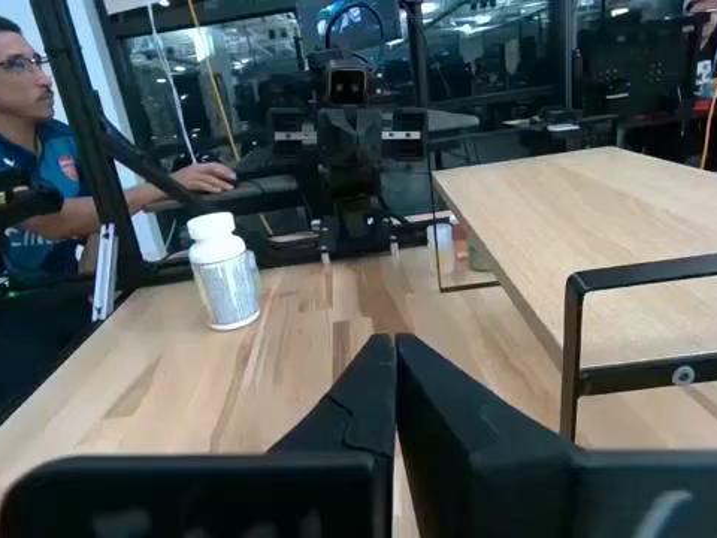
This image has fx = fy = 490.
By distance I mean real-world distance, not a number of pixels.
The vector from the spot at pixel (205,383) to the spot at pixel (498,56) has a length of 3574mm.
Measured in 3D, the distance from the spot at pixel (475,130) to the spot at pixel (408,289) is 692mm.
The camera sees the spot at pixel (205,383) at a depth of 477mm.
